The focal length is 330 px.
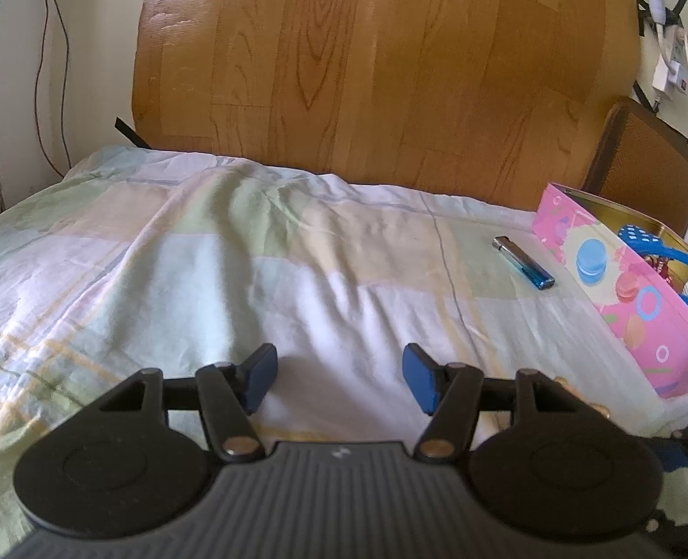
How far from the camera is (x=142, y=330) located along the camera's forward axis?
159 millimetres

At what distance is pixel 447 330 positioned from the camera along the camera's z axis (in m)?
0.20

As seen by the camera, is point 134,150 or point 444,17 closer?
point 444,17

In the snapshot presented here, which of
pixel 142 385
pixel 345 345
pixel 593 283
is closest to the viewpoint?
pixel 142 385

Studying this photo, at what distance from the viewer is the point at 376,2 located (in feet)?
0.97

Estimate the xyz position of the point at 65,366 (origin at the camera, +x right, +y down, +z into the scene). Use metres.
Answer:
(-0.138, 0.044, 0.118)

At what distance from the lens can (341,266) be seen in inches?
9.54

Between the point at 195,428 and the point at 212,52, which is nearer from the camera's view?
the point at 195,428

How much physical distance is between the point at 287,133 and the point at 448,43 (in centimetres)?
24.3

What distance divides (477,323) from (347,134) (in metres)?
0.30

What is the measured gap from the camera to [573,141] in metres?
0.38

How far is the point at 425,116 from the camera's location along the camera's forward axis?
0.38m

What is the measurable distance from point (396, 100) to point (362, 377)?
350mm

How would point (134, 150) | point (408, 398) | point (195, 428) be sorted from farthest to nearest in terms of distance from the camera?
point (134, 150) > point (408, 398) > point (195, 428)

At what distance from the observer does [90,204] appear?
29.1cm

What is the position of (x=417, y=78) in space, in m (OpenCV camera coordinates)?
(0.093, -0.250, 0.354)

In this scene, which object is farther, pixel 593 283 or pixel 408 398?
pixel 593 283

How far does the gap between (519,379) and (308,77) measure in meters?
0.41

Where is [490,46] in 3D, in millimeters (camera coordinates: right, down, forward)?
(188, -294, 315)

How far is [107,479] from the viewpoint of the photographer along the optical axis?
42 millimetres

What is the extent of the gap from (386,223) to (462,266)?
8.5 cm

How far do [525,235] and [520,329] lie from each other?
20.3 centimetres

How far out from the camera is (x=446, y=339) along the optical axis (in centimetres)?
19.6
